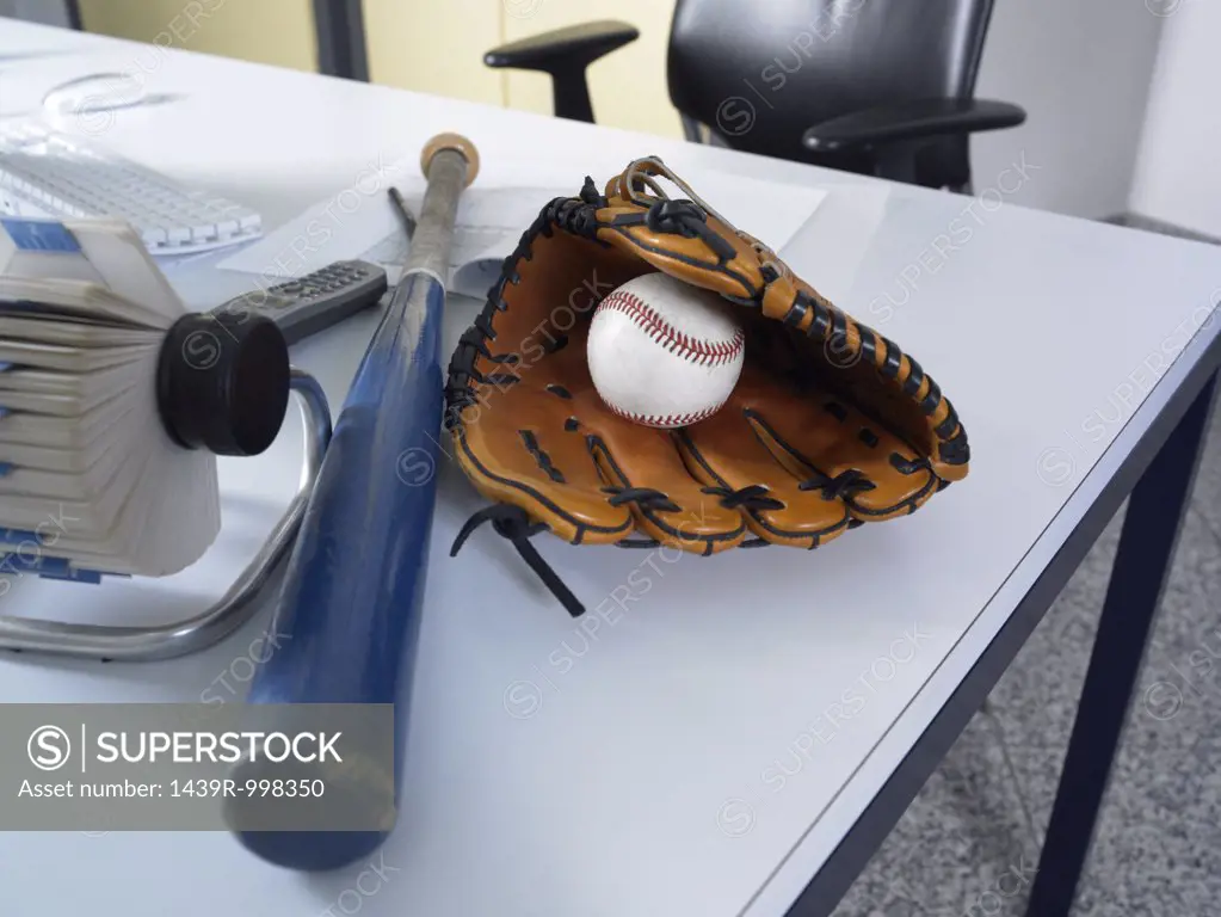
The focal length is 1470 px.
How far into the scene is the baseball at (665,352), counting from the camera? Answer in meters.

Looks like 0.675 meters.

Quick one: depth of the baseball glove at (717,469)? Answer in meters.

Maybe 0.712 meters.

Check: the black remote control nearer than 2 meters to camera?

yes

Guess how far the point at (741,724) is from the lens. Answer in meters.

Depth: 0.608 meters.

How far away does the point at (787,613) sit from the point where this was shot? Answer in meters.

0.660 meters or so.

What's the camera's distance to the point at (577,639)? Answer in meters.

I'd say 0.647 meters.

How much is the distance from the baseball at (665,352) to the black remote control at (314,299)? Answer in meters.

My estimate is 0.277 meters.

I'd like the distance from the camera to the point at (167,435). Answer in meters.

That's 0.586 meters.

